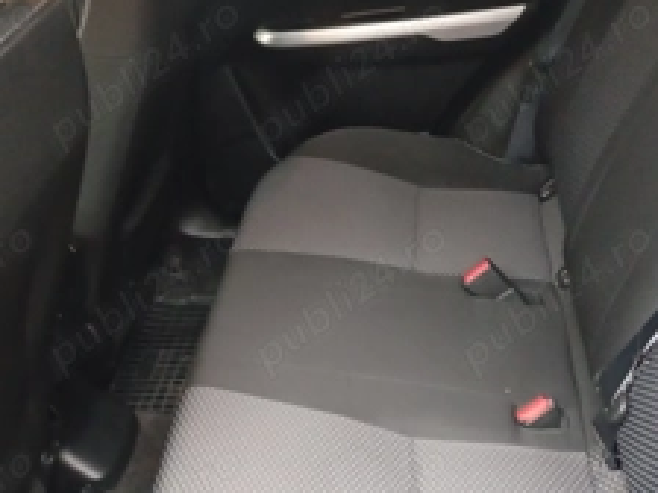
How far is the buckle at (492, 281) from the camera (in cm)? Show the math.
Opposite edges: (471, 266), (501, 299)
True span ≈ 6.4 cm
Apparent span = √((501 − 471)² + (299 − 266)²) = 45 px
Focal length ≈ 910 px
Distance = focal length × true span ÷ apparent span = 910 × 6.4 ÷ 45 = 129.4 cm
